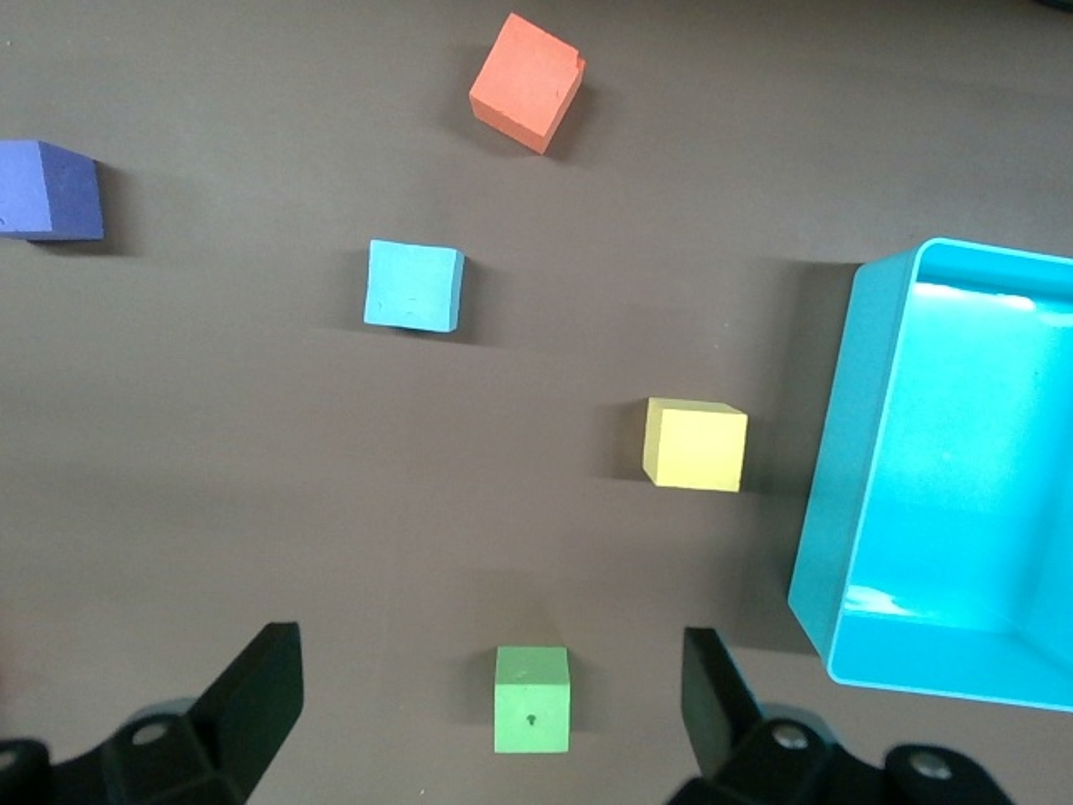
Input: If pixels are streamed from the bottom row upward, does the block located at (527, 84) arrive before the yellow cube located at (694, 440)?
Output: no
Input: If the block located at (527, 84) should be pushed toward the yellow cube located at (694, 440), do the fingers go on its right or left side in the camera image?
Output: left
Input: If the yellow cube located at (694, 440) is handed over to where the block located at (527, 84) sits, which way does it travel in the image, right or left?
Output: left
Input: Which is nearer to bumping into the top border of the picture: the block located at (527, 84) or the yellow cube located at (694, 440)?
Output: the block
